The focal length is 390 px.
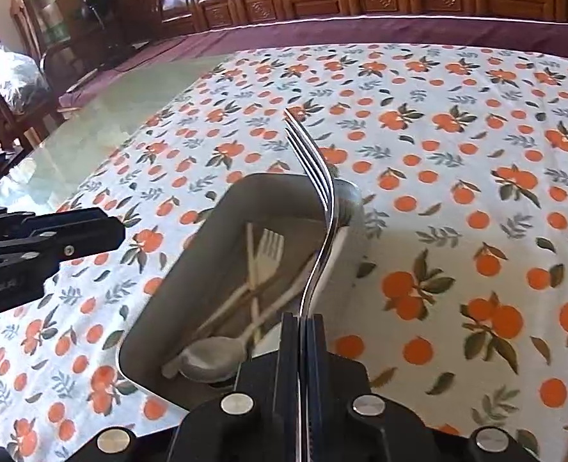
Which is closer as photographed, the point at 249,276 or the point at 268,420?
the point at 268,420

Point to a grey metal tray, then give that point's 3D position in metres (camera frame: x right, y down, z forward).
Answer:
(169,303), at (-0.089, 0.056, 0.294)

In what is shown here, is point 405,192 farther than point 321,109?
No

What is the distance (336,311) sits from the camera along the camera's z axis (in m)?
0.275

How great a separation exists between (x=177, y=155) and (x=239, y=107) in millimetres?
132

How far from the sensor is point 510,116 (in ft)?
1.344

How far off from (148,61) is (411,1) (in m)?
1.017

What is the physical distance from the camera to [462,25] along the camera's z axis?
3.110ft

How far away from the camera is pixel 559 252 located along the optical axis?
0.876 feet

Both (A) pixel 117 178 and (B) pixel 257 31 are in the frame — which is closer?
(A) pixel 117 178

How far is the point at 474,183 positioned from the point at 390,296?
153 millimetres

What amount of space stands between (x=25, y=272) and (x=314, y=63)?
63.1cm

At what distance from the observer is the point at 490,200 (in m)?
0.329

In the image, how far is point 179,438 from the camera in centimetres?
6.8

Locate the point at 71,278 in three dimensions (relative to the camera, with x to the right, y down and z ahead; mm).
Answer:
(-248, 55, 409)

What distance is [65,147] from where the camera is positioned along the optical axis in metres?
0.721

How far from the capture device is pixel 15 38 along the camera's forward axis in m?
1.609

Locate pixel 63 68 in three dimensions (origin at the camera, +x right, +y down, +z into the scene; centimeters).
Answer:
(-103.6, -75.5, 152.1)

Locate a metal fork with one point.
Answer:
[329, 212]
